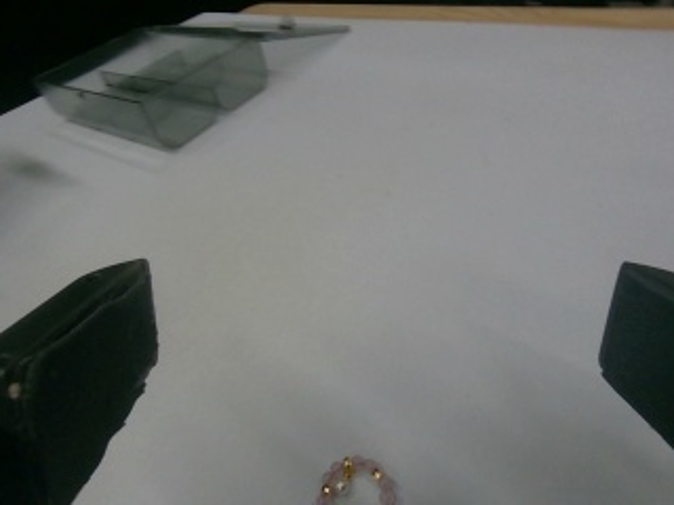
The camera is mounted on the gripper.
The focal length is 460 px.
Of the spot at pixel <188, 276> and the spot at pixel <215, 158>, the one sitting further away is the spot at pixel <215, 158>.
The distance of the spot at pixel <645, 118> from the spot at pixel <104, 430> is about 30.9 centimeters.
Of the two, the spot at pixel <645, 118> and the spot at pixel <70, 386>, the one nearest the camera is the spot at pixel <70, 386>.
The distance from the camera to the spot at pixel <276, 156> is 31.5 centimeters.
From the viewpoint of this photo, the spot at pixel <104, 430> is 7.2 centimeters away.
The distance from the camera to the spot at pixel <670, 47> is 32.0 centimeters.
